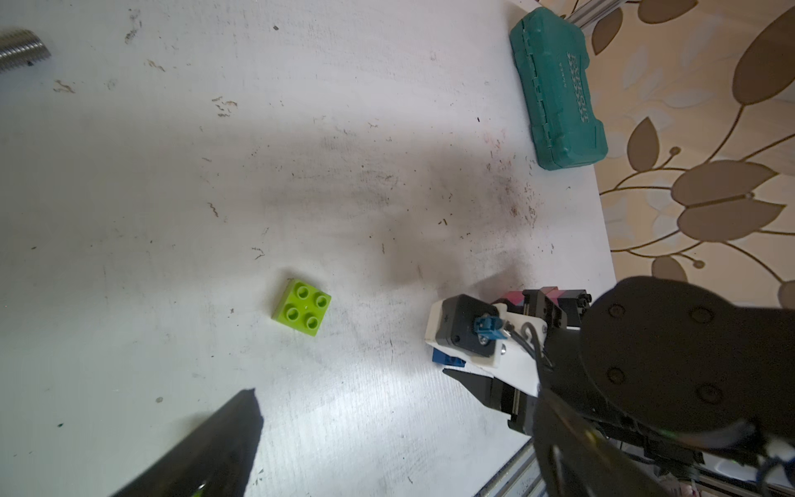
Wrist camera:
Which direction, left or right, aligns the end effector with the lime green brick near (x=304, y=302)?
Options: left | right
left
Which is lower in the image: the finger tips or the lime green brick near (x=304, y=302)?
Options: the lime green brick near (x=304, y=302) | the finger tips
the finger tips
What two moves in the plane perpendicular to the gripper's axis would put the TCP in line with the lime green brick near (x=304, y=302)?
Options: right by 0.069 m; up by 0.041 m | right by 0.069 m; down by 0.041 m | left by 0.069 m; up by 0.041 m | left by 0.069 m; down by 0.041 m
left by 0.069 m; down by 0.041 m
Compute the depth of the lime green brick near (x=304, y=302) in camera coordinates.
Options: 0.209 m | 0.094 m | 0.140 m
0.209 m
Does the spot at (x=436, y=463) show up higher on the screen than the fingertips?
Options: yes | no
no
